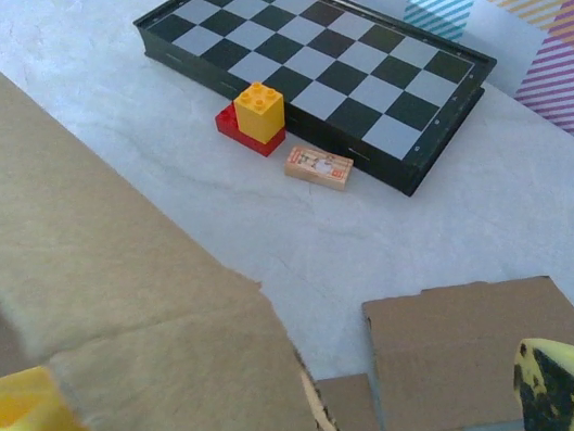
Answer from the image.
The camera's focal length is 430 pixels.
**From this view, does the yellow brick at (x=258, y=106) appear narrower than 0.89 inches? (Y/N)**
N

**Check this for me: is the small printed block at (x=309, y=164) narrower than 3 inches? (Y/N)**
Y

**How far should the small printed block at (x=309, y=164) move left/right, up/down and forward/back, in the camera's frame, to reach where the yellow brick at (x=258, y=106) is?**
left: 1.7 inches, up: 1.9 inches, back: 1.0 inches

